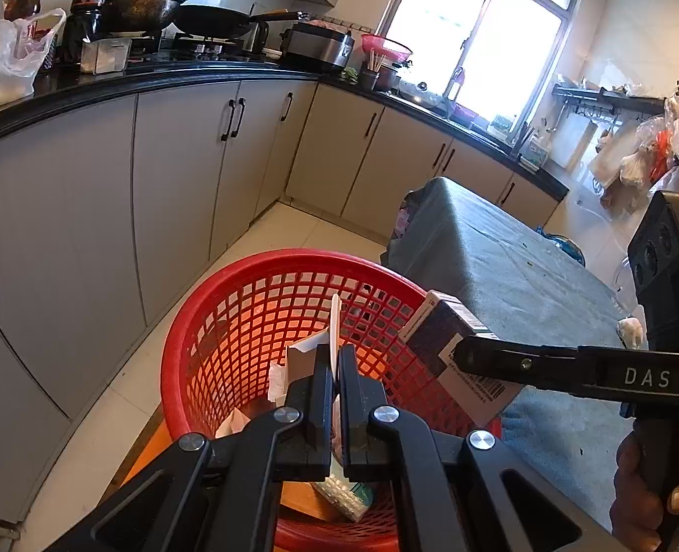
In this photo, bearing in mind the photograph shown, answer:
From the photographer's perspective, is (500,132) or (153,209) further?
(500,132)

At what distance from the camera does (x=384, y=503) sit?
0.580ft

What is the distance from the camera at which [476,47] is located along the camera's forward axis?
1444mm

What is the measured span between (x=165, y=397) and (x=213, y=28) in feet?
3.580

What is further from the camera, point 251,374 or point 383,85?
point 383,85

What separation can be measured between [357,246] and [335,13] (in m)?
1.569

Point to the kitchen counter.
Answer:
[88,86]

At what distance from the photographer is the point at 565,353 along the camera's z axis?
9.8cm

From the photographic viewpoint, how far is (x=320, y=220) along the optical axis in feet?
5.678

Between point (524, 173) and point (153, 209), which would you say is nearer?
point (153, 209)

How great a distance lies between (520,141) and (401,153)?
3.007 ft

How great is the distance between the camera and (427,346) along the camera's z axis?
0.558ft

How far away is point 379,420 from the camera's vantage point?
7.5 cm

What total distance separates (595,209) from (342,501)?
1520mm

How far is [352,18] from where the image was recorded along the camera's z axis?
4.761ft

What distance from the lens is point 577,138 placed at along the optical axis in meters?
1.204

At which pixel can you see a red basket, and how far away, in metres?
[219, 320], 0.185 metres

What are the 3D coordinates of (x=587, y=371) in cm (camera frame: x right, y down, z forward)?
(9.1, 3.5, 8.0)

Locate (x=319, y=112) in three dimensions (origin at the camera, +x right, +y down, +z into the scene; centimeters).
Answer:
(-9.8, -82.6, 139.3)
